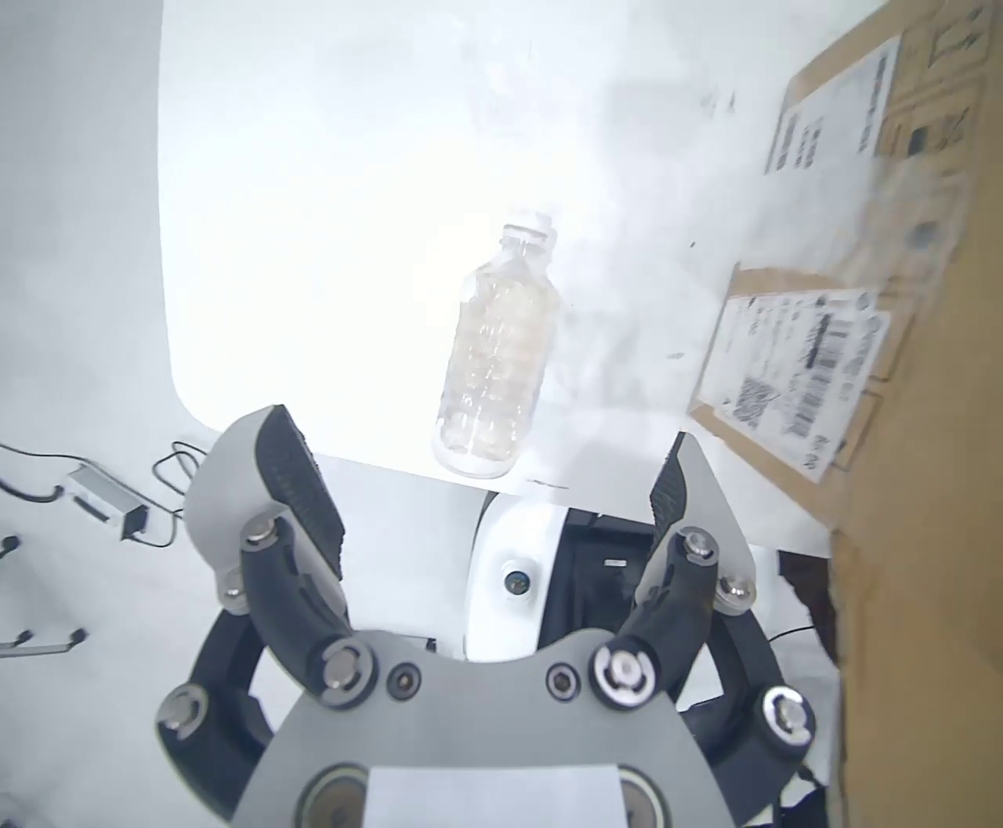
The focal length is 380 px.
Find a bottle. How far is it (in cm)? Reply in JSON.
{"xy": [510, 303], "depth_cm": 28.5}
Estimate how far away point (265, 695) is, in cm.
133.9
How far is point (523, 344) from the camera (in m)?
0.294
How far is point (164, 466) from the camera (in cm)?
111.4
